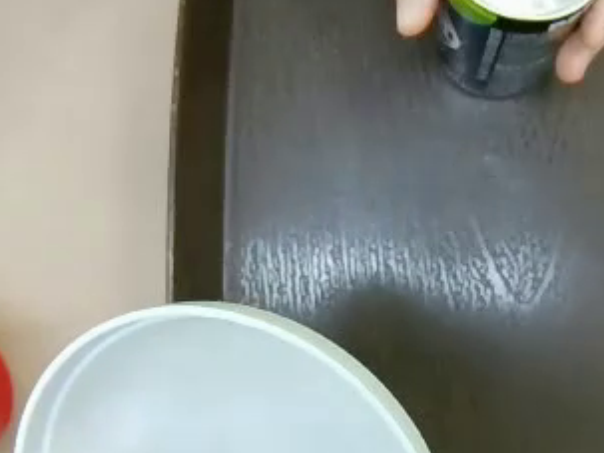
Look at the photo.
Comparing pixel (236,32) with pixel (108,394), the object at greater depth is pixel (236,32).
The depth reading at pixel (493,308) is 32.4 cm.
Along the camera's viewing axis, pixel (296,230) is 34.1 cm out.
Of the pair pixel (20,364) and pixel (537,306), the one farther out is pixel (20,364).
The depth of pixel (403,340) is 33.0 cm.
